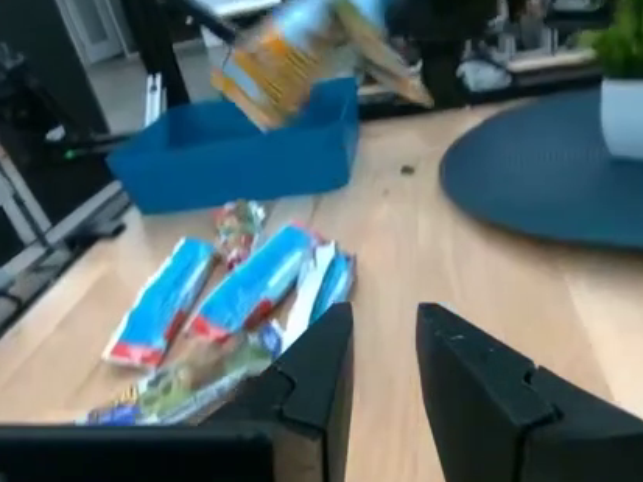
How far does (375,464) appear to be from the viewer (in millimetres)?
236

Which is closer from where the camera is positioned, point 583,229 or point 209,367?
point 209,367

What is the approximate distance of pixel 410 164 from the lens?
0.52 metres

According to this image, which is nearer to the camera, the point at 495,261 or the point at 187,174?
the point at 495,261

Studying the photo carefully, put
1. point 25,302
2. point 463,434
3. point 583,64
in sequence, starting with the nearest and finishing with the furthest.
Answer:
point 463,434, point 25,302, point 583,64

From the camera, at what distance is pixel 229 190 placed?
0.52 meters

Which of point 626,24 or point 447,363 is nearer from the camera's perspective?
point 447,363

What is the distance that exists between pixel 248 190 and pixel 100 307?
7.12 inches

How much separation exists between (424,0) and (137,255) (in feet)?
1.14

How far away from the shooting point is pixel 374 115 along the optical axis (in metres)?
0.66

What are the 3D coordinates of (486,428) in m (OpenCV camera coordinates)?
(0.023, 0.026, 0.069)

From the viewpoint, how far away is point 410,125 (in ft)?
2.03

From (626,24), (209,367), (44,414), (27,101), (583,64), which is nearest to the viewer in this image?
(209,367)

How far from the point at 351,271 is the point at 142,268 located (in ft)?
0.67

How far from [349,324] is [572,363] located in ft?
0.70

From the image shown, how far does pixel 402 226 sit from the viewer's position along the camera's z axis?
0.41m

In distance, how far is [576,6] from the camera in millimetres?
243

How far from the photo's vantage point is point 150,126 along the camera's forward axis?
60.7cm

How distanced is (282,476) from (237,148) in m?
0.47

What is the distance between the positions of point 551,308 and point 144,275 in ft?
1.07

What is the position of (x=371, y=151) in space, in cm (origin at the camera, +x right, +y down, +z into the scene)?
(5.7, -10.1, 57.1)

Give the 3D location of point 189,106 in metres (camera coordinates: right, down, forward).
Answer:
(-0.171, -0.175, 0.659)

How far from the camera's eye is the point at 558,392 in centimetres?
6.5
